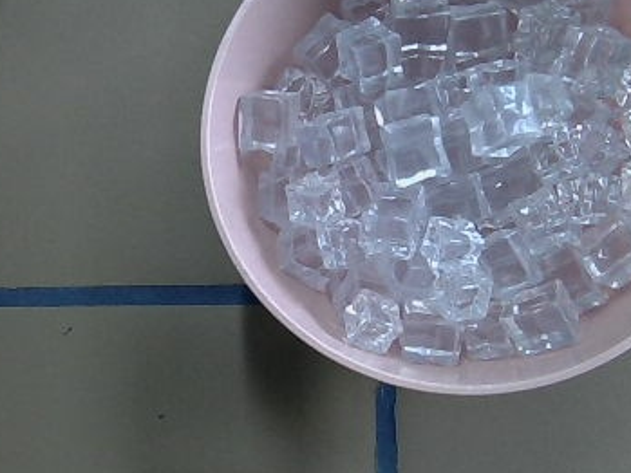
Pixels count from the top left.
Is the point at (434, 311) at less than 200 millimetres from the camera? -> No
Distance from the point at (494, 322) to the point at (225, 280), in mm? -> 138 millimetres
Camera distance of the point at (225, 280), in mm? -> 418 millimetres
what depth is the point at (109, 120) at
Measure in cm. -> 43.8 centimetres
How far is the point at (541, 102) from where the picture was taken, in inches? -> 13.9 inches
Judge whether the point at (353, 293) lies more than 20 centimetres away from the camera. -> Yes
